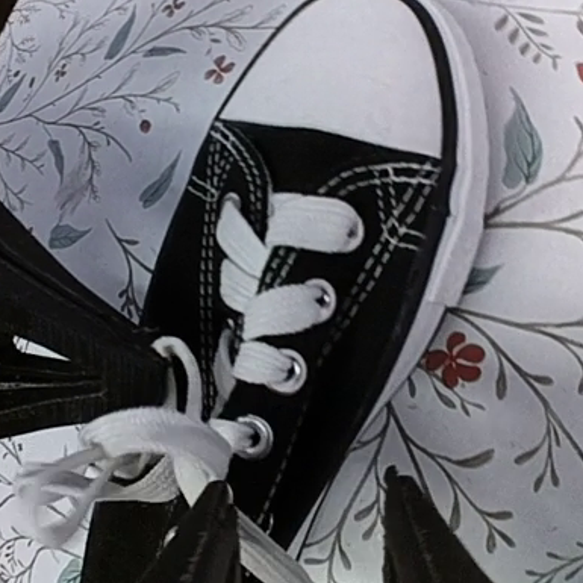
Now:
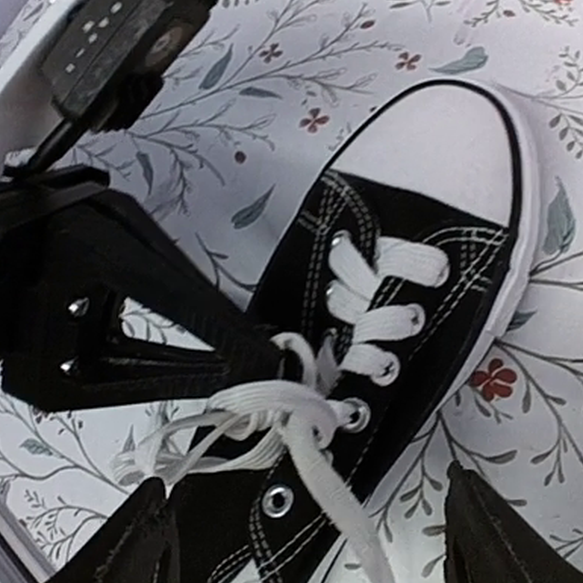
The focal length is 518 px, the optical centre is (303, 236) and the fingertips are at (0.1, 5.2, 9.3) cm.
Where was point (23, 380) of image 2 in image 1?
out of view
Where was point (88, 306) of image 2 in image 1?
out of view
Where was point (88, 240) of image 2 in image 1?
out of view
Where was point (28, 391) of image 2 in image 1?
out of view
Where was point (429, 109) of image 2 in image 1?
[325, 23]
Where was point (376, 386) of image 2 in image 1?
[277, 396]
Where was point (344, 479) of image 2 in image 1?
[254, 518]
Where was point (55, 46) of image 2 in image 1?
out of view
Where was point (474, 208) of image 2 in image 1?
[388, 137]
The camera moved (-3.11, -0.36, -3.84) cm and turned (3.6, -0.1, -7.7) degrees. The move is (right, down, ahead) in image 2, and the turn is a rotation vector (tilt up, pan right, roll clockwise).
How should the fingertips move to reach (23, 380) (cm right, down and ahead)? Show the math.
Same point in image 1: out of view, so can't triangulate
Estimated depth ≈ 14.1 cm
Right of the camera ≈ -8.7 cm
Down from the camera ≈ 4.5 cm
Offset = (right, down, depth) - fingertips = (-8.7, 4.5, 14.1) - (0.1, 5.2, 9.3) = (-8.8, -0.7, 4.8) cm
Between the fingers? no
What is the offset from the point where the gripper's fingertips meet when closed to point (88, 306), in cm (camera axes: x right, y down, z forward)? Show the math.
Same point in image 1: out of view, so can't triangulate
Estimated depth ≈ 14.2 cm
Right of the camera ≈ -6.3 cm
Down from the camera ≈ 2.1 cm
Offset = (right, down, depth) - fingertips = (-6.3, 2.1, 14.2) - (0.1, 5.2, 9.3) = (-6.4, -3.1, 4.9) cm
Between the fingers? no
